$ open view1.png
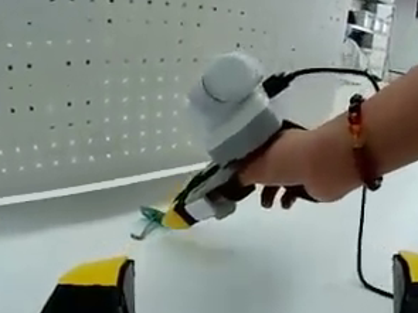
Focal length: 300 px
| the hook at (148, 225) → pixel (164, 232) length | 2.2 cm |
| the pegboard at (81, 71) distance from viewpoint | 34.0 cm |
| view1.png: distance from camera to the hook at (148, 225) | 35.1 cm |
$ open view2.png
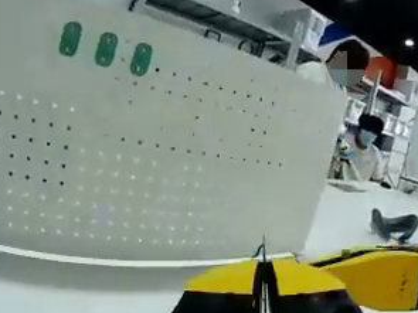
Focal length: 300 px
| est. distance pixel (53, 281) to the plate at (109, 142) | 21.7 cm |
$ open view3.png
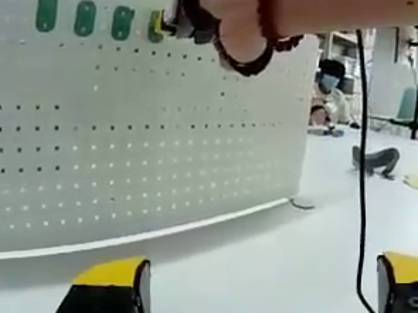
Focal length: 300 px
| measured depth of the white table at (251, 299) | 34.0 cm |
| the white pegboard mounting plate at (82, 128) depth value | 36.5 cm |
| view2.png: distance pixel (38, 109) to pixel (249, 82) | 32.1 cm |
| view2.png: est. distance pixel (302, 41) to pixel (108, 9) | 283.9 cm |
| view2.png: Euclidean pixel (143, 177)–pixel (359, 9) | 412.8 cm |
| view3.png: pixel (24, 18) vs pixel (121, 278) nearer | pixel (121, 278) |
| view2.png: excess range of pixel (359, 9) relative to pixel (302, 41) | 56.6 cm |
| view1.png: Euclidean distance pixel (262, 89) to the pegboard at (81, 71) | 23.6 cm |
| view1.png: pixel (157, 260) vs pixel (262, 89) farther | pixel (157, 260) |
